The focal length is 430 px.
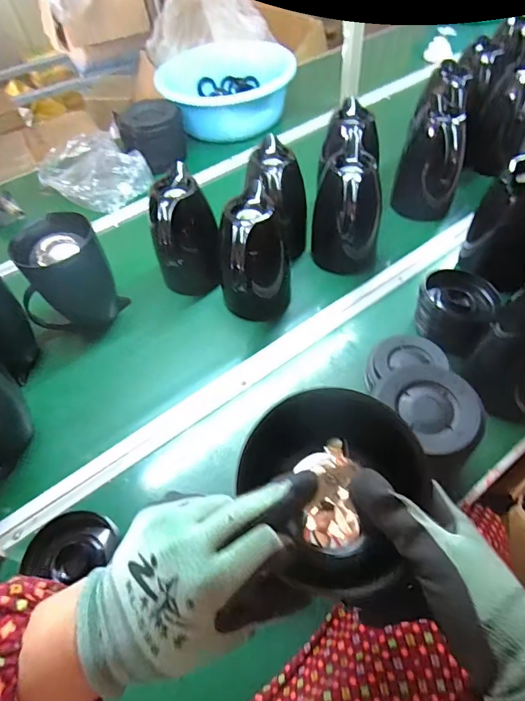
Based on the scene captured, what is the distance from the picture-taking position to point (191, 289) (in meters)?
0.838

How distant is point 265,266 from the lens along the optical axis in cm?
72.1

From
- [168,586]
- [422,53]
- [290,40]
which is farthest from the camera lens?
[290,40]

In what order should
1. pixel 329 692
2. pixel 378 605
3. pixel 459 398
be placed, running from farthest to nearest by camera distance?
pixel 459 398, pixel 329 692, pixel 378 605

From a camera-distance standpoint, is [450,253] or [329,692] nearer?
[329,692]

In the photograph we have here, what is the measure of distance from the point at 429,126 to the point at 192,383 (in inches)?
25.93

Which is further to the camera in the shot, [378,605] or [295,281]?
[295,281]

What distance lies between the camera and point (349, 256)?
0.812 m

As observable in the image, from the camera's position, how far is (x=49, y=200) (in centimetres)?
101.3

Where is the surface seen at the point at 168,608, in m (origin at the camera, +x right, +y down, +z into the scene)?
(-0.048, 0.132, 0.219)

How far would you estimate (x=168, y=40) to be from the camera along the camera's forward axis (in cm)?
173.1

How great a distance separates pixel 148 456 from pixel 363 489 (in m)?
0.452

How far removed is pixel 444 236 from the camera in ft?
2.838

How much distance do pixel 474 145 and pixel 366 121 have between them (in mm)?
390

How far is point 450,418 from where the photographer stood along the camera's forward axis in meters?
0.473

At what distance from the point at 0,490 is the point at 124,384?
0.238 metres

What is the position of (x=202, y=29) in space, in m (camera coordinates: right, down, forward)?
(-0.247, -1.330, 1.773)

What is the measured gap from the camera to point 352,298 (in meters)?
0.810

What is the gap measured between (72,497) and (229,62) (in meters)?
1.320

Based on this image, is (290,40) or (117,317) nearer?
(117,317)

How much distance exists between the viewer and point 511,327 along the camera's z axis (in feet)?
1.902

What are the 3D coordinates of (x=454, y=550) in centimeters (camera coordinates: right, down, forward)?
(11.2, 11.6, 24.9)

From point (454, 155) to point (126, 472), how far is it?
781 millimetres
